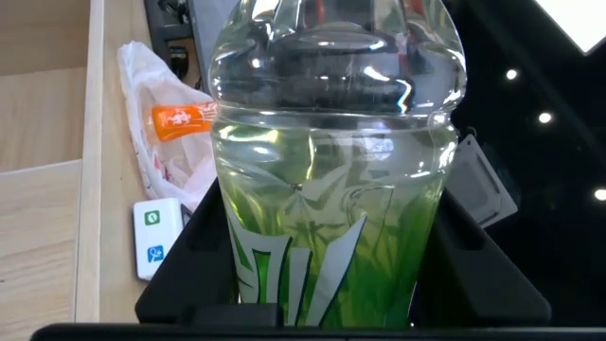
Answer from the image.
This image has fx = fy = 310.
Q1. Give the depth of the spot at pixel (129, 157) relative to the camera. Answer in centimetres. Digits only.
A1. 43.1

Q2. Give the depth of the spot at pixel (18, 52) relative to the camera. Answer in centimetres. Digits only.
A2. 94.3

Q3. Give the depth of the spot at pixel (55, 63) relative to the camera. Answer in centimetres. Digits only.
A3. 100.4

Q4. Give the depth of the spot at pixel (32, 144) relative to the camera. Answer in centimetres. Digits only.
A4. 90.8

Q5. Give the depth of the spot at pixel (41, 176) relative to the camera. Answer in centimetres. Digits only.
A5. 32.5

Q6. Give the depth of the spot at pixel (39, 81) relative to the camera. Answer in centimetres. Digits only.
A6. 103.3

